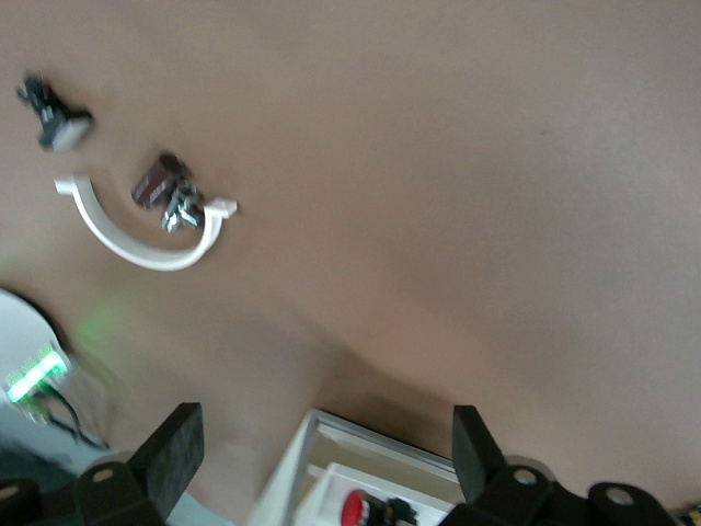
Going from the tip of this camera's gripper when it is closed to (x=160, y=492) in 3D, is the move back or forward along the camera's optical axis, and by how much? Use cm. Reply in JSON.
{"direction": "back", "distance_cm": 4.5}

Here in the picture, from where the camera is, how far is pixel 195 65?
1.242 ft

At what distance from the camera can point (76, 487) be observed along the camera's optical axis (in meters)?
0.100

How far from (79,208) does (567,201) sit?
503mm

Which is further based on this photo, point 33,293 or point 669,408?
point 33,293

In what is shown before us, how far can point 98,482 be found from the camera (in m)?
0.103

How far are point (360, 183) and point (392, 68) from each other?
10.7 cm

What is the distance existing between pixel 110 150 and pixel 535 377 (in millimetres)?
547

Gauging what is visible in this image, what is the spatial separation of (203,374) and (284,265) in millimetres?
248

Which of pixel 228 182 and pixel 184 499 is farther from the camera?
pixel 184 499

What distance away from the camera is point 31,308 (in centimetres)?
58.5

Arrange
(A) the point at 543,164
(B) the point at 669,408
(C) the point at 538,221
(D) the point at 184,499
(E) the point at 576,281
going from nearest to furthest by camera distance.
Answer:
(A) the point at 543,164 < (C) the point at 538,221 < (E) the point at 576,281 < (B) the point at 669,408 < (D) the point at 184,499

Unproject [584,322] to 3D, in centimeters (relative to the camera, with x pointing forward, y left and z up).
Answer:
(46.1, -25.2, -6.0)

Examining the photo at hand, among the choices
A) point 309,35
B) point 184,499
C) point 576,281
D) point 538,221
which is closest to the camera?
point 309,35

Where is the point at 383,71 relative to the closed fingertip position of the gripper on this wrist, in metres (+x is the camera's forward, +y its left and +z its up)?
(0.192, -0.036, 0.227)

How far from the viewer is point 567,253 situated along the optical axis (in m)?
0.419

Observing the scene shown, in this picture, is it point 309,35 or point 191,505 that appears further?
point 191,505

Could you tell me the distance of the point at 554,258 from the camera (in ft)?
1.392

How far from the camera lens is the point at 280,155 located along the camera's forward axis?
1.353 ft

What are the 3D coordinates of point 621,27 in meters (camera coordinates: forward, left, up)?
(0.313, -0.199, 0.178)

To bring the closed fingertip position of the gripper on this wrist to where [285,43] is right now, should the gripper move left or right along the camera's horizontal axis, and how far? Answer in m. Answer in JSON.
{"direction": "left", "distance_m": 0.048}

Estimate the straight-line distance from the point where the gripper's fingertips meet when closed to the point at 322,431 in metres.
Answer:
0.468

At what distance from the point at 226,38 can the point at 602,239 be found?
390mm

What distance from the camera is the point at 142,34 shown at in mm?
372

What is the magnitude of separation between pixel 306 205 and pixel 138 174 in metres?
0.185

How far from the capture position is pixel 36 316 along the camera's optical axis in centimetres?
58.9

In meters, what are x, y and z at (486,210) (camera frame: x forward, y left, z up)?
(0.409, -0.128, 0.055)
